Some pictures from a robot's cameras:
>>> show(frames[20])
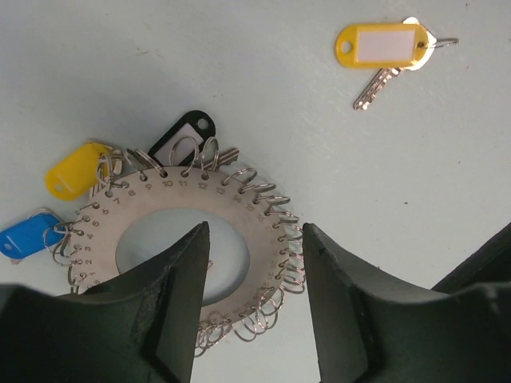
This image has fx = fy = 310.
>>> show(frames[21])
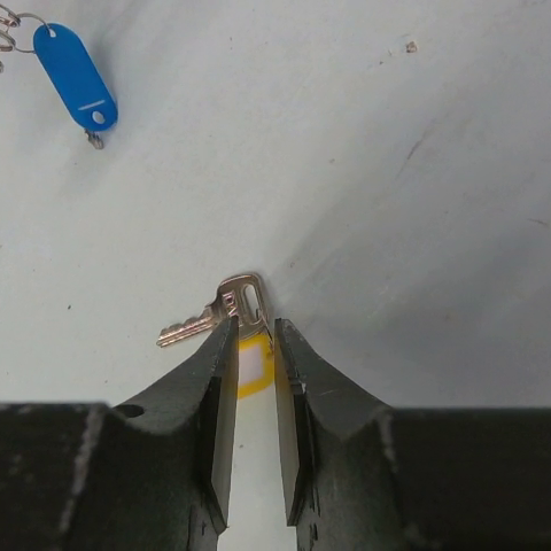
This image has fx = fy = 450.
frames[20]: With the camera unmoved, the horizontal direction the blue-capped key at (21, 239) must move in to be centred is right.
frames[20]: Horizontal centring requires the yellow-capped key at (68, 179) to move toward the right.
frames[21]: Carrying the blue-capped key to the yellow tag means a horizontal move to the right in the frame.
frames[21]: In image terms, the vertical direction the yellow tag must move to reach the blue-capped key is up.
